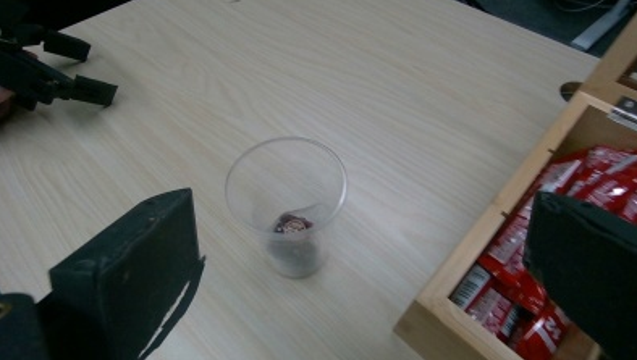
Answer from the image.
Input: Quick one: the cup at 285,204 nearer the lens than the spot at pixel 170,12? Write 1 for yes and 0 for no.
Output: 1
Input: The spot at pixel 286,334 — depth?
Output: around 25 centimetres
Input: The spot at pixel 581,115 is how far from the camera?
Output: around 26 centimetres
